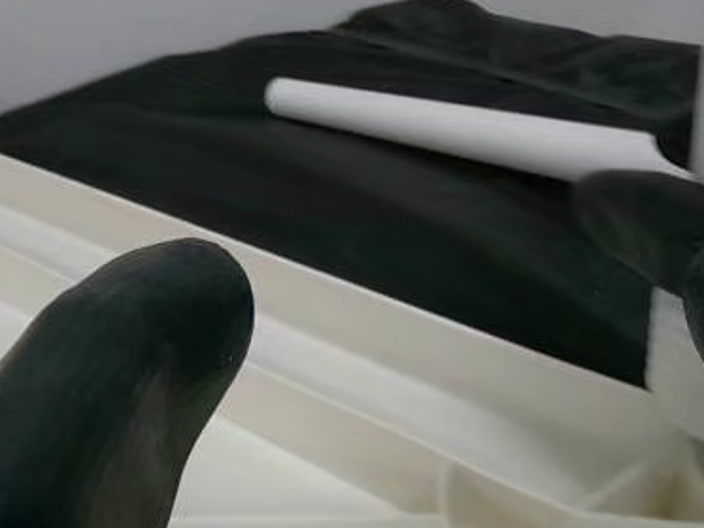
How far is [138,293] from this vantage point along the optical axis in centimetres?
8.1

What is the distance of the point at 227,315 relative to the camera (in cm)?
9.3

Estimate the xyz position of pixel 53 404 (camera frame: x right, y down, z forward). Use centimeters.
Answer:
(-2.5, 1.2, 6.6)

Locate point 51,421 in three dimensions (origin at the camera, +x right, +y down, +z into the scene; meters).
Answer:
(-0.024, 0.013, 0.065)

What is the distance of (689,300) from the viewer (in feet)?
0.322

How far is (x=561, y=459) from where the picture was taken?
249 mm

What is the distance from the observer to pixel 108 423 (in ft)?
0.225

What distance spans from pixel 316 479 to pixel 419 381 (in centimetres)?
5.2

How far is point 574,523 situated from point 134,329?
0.543 ft

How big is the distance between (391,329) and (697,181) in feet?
0.449

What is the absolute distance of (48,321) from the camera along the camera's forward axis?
7.5 centimetres

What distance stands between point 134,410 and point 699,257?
7.1cm

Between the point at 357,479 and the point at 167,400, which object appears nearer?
the point at 167,400

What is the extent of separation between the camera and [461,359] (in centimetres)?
27.2

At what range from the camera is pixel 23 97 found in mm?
555

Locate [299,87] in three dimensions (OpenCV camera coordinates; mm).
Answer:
(-35, -118, 513)

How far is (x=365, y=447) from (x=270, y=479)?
0.036m

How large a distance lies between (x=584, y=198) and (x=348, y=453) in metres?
0.118

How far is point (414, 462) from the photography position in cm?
24.0
